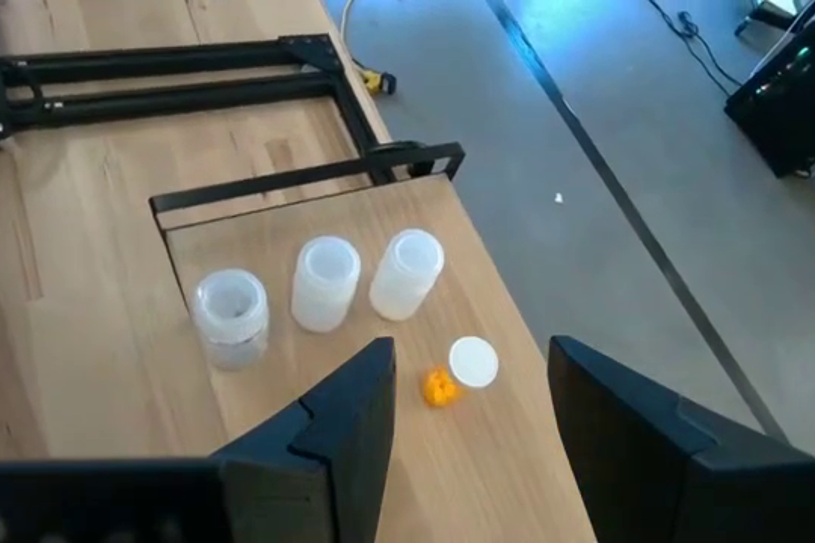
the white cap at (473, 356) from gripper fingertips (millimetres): 137
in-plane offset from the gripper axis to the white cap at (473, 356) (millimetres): 9 right, then 70 down
